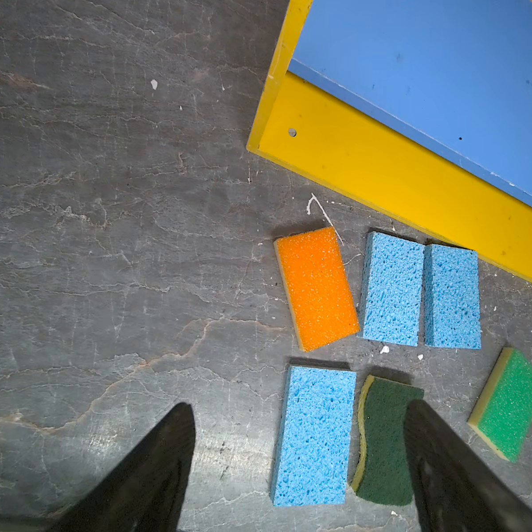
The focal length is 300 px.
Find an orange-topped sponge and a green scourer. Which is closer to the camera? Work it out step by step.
Orange-topped sponge: at (308, 252), depth ≈ 32.2 cm
Green scourer: at (503, 412), depth ≈ 37.6 cm
Comparison: 32.2 < 37.6
Answer: orange-topped sponge
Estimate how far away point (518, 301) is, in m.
0.440
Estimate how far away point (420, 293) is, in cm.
36.8
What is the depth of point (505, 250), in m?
0.431
